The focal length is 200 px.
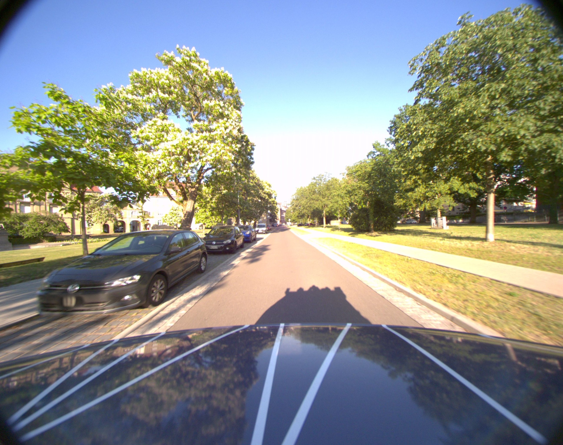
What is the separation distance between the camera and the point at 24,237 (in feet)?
117

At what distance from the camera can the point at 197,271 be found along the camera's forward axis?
606 cm

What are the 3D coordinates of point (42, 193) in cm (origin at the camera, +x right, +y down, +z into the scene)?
(-992, -127, 818)

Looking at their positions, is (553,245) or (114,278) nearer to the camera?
(114,278)

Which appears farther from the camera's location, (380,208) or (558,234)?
(380,208)

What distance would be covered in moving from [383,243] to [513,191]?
24.3m

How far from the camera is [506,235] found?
12.8 m

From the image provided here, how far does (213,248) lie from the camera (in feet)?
31.4

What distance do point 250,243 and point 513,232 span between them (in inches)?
783

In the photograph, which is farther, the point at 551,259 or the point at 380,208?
the point at 380,208

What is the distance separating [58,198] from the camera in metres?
8.65

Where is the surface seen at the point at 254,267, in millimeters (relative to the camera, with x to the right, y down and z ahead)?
(-1086, 1628, 7605)

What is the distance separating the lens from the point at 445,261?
6.74m

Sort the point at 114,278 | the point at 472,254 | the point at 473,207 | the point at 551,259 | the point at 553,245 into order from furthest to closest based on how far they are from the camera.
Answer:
the point at 473,207
the point at 553,245
the point at 472,254
the point at 551,259
the point at 114,278

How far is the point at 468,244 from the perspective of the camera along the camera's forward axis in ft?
29.0

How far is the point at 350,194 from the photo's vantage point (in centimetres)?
1873

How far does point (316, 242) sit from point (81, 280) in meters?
13.3

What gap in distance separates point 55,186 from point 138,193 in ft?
8.71

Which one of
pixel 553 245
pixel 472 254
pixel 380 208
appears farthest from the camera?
pixel 380 208

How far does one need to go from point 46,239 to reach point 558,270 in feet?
204

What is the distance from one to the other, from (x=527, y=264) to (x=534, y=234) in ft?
38.2

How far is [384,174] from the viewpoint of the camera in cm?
1616

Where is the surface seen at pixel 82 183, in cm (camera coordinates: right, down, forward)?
(-699, -144, 690)
